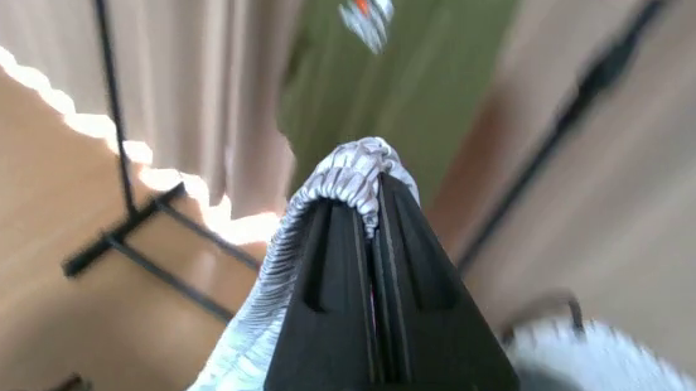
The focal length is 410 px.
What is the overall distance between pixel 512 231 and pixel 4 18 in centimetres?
156.1

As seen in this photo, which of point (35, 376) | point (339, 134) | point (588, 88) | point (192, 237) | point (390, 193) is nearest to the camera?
point (390, 193)

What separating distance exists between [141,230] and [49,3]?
2.135 ft

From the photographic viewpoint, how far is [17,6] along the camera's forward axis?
3.745 ft

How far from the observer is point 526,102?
632mm

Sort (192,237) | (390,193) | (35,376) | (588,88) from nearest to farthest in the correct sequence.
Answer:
(390,193), (588,88), (35,376), (192,237)

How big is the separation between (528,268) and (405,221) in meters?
0.76

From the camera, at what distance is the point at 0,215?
1000 millimetres

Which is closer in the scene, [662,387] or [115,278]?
[662,387]

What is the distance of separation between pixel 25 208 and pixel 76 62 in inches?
17.46

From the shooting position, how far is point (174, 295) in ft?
3.15

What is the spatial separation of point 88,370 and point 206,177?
568 mm

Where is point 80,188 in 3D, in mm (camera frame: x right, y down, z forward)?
(-751, -19, 1119)

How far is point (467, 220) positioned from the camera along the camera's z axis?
81.4 cm

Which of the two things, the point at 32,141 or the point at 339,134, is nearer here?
the point at 339,134

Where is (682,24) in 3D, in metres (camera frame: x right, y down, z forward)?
(0.388, -0.198, 0.482)

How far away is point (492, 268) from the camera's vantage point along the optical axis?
821 millimetres

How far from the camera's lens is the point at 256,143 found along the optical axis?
0.96 m

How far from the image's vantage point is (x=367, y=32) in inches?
17.71

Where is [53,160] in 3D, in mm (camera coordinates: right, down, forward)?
(-866, -102, 1169)

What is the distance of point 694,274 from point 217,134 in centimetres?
95.8

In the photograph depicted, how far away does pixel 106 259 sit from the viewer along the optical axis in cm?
98.2
